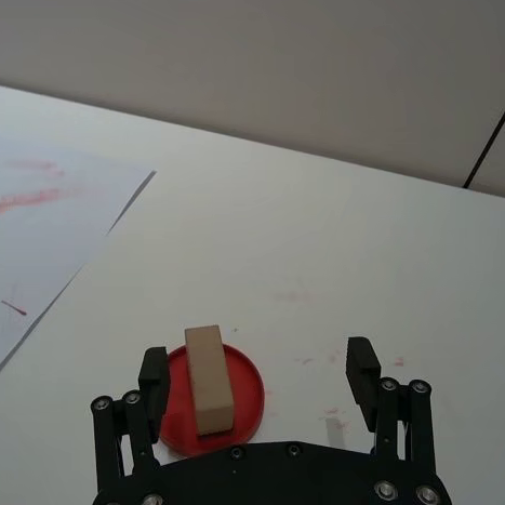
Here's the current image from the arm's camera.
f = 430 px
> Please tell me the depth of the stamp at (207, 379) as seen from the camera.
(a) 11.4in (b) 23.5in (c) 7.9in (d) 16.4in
(c)
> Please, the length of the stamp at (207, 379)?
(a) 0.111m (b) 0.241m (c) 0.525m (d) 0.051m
(d)
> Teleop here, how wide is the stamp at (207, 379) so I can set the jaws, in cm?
1.8cm
